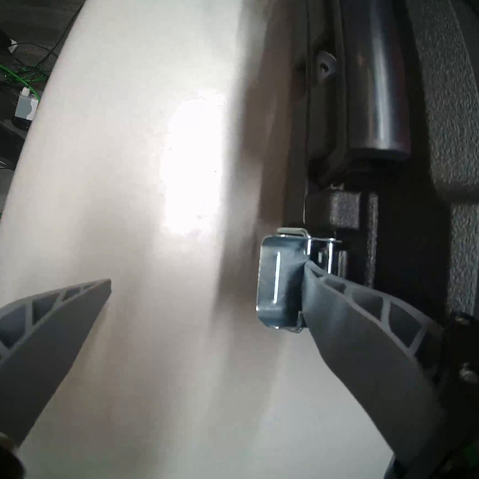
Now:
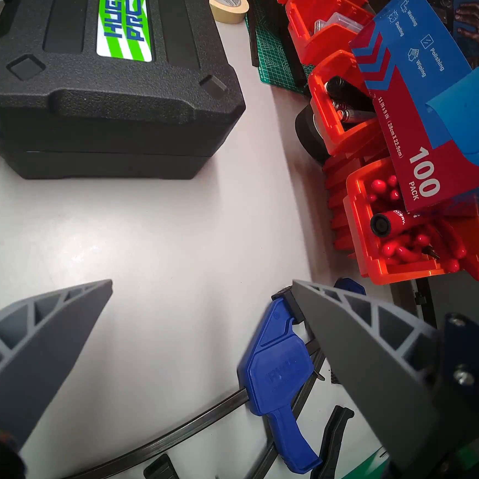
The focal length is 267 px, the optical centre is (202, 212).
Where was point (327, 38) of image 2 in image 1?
out of view
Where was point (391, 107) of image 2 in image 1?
out of view
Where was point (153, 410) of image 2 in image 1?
out of view
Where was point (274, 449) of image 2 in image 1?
out of view
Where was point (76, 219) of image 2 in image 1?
hidden
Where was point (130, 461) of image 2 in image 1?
out of view
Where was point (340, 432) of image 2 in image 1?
out of view
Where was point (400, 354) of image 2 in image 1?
on the gripper
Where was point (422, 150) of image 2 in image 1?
out of view
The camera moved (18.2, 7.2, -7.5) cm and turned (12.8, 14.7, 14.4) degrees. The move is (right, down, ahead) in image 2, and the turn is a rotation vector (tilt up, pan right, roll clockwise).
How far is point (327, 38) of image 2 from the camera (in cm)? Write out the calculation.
In image 1: out of view, so can't triangulate
Estimated depth: about 29.4 cm
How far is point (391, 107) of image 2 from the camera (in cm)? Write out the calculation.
In image 1: out of view, so can't triangulate
Estimated depth: about 20.2 cm
